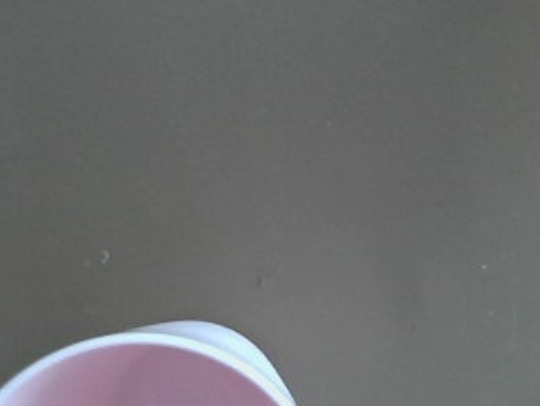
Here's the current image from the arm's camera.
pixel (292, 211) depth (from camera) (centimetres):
23
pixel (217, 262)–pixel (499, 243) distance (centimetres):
9
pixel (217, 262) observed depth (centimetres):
23
